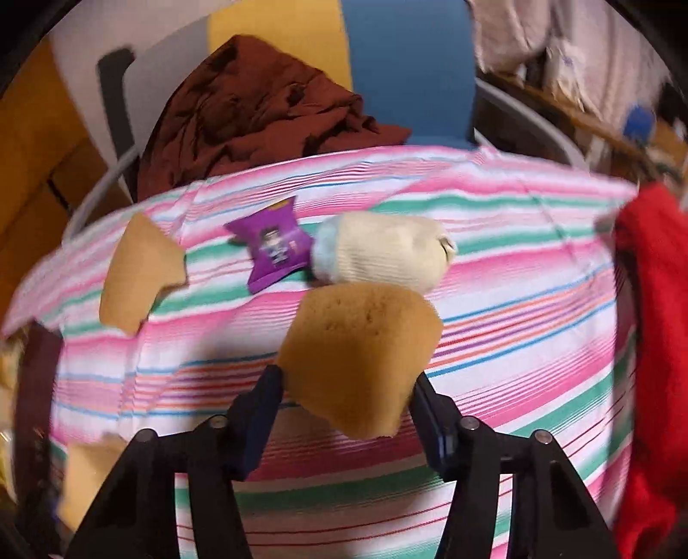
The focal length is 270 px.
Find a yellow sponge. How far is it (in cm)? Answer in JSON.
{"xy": [359, 342], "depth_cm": 9.9}
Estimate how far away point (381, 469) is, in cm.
11.0
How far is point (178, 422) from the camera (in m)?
0.122
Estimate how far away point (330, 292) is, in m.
0.120
